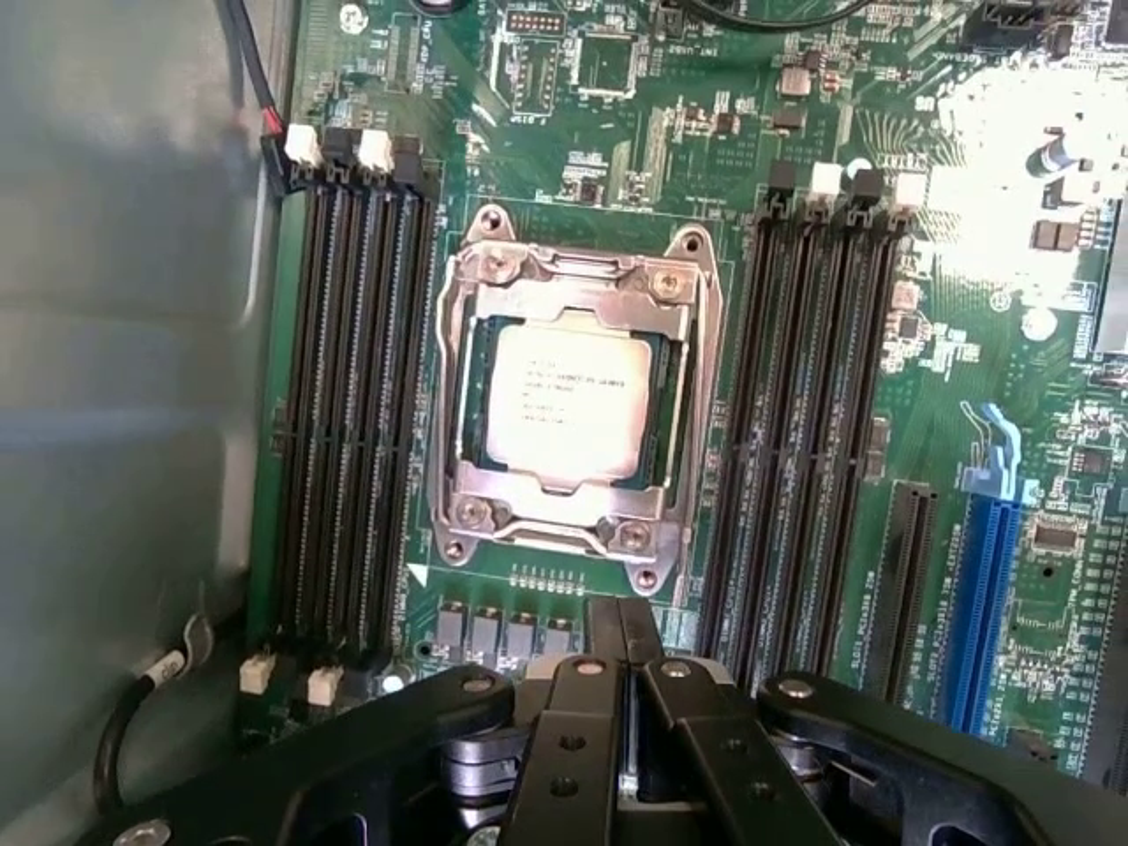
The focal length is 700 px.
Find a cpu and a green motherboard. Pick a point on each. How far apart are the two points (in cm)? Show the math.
Cpu: at (564, 406), depth ≈ 19.1 cm
Green motherboard: at (582, 124), depth ≈ 19.3 cm
Offset in the image plane ≈ 7.9 cm
Depth offset = 19.3 − 19.1 = 0.2 cm
Straight-line distance = √(offset in the image plane² + depth offset²) = √(7.9² + 0.2²) = 7.9 cm
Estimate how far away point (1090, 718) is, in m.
0.190
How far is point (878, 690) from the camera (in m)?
0.188
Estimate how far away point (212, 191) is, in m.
0.176
